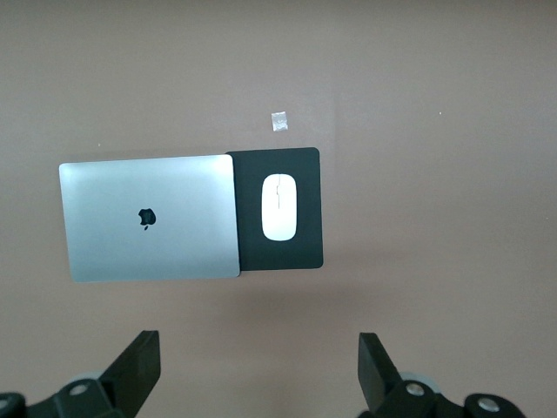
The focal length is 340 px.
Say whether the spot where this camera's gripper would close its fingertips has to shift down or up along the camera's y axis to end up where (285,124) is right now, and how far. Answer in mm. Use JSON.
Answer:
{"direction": "up", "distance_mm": 208}

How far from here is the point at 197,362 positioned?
613mm

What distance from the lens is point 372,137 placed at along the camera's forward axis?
559mm

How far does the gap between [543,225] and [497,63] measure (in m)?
0.279

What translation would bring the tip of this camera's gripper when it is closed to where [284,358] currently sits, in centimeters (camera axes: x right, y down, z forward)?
(1.6, 20.0, 44.1)

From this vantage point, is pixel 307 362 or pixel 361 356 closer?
pixel 361 356

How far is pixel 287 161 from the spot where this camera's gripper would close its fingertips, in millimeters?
430

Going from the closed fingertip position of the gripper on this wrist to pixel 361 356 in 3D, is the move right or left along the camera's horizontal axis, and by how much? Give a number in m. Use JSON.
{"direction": "right", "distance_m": 0.045}

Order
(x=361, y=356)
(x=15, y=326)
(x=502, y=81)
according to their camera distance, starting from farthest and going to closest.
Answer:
(x=15, y=326) > (x=502, y=81) > (x=361, y=356)

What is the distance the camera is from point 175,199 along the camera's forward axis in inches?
22.41

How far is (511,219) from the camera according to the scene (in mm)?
564

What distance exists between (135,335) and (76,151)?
343 mm

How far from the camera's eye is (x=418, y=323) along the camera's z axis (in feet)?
1.932

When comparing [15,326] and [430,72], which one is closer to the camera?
[430,72]

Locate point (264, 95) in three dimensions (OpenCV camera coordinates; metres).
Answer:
(-0.028, -0.194, 0.558)

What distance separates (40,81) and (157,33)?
0.720 ft

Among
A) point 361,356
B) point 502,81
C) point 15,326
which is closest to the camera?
point 361,356

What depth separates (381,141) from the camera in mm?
559

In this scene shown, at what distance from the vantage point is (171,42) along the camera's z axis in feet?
1.818

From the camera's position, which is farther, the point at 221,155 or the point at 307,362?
the point at 307,362

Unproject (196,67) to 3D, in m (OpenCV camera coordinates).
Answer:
(-0.141, -0.241, 0.557)

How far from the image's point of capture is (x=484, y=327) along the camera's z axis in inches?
23.04

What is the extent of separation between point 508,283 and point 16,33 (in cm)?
93.5

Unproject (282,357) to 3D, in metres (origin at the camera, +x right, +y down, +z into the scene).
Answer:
(0.002, 0.260, 0.605)

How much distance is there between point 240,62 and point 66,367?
0.637 meters

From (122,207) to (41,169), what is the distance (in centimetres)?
16.5

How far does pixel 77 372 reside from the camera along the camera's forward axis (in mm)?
625
